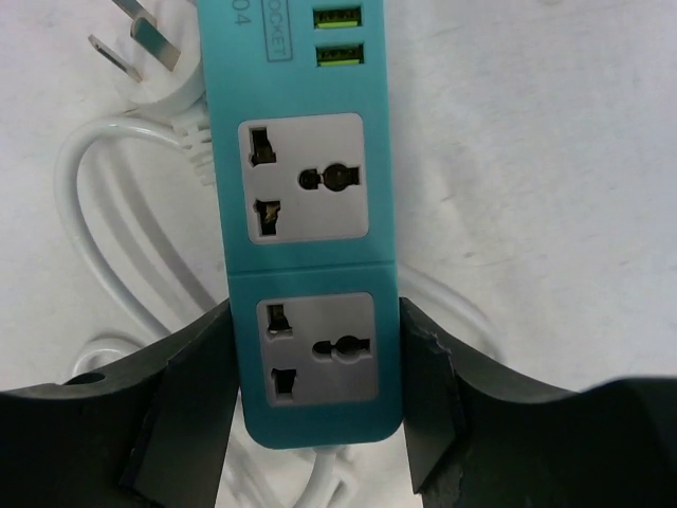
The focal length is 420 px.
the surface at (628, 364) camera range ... 7 inches
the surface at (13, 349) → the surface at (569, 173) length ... 10 inches
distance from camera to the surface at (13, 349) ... 7 inches
